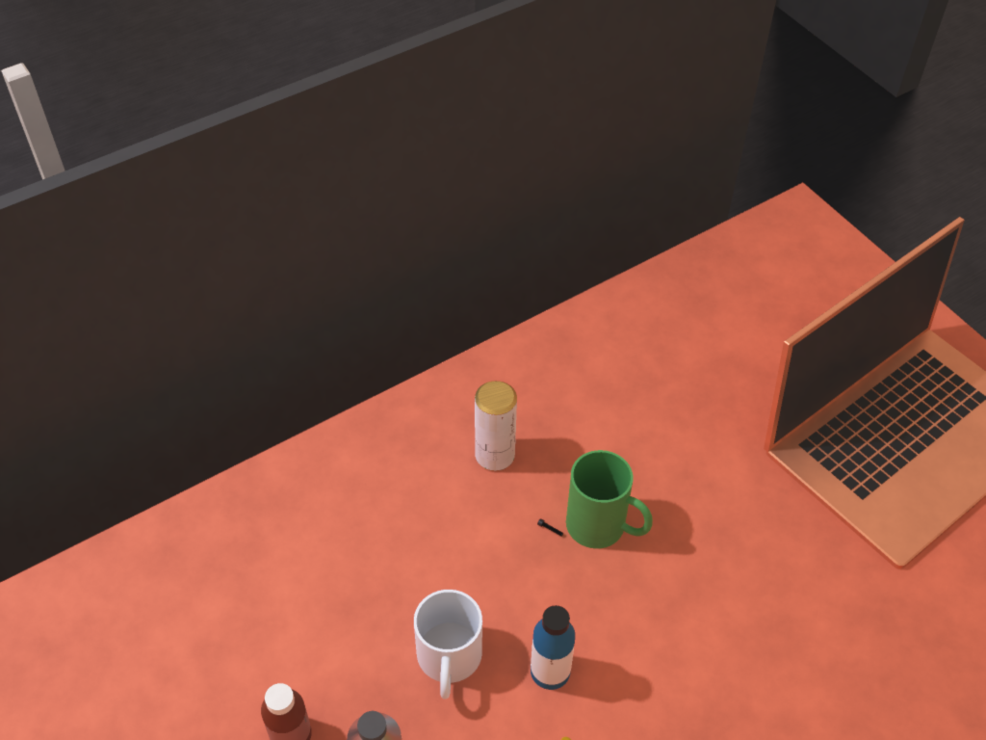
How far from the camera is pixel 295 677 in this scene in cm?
143.3

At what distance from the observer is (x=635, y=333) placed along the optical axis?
1.762 meters

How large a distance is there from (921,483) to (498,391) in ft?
1.874

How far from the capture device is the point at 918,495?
1.582 meters

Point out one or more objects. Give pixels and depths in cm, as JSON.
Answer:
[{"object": "laptop", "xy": [885, 409], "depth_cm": 166.7}, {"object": "mug", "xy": [448, 630], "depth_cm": 146.7}]

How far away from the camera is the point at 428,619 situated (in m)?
1.443

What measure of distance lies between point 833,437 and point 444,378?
53.6 centimetres

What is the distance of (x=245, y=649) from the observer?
145.4cm

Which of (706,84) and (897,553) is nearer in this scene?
(897,553)

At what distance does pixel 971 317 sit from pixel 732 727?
1560 mm

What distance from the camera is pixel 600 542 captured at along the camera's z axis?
5.026ft

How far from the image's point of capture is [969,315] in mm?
2656

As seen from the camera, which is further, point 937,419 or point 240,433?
point 240,433

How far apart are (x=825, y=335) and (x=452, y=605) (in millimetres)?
571

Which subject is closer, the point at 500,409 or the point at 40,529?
the point at 500,409

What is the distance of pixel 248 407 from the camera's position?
1.795 metres

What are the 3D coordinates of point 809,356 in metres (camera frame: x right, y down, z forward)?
(0.397, -0.018, 1.528)

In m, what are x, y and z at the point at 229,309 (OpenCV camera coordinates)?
(-0.352, -0.080, 1.629)
